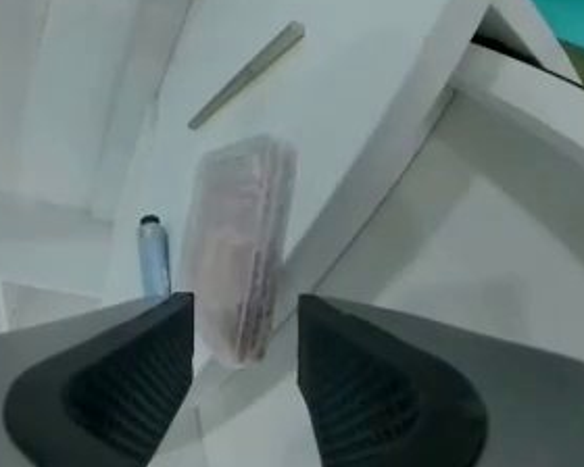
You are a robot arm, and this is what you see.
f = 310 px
Q1. How far off is point (307, 34) from whoever took this picture?
A1. 11.1 cm.

Q2. Report the depth value at point (426, 174).
A2. 21.4 cm.

Q3. Looking at this photo, is point (40, 121) farther from the camera than point (363, 38)?
A3. Yes.

Q4. Estimate the camera's range to point (378, 61).
A4. 7.9 cm.

Q5. depth from camera for point (36, 26)
A5. 39.0 cm.

Q6. what's the real distance point (113, 74) to point (307, 34)
A6. 59.8 cm.

